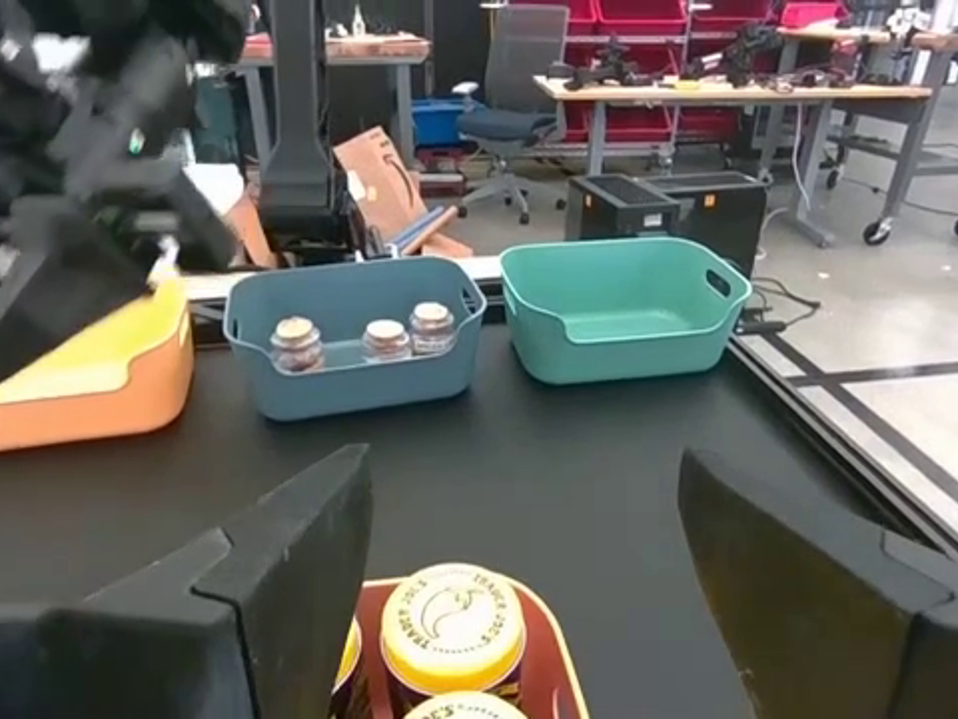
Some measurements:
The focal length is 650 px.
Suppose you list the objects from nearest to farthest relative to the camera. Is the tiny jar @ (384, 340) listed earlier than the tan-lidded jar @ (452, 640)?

no

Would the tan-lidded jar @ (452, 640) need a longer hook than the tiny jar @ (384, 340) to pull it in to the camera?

no

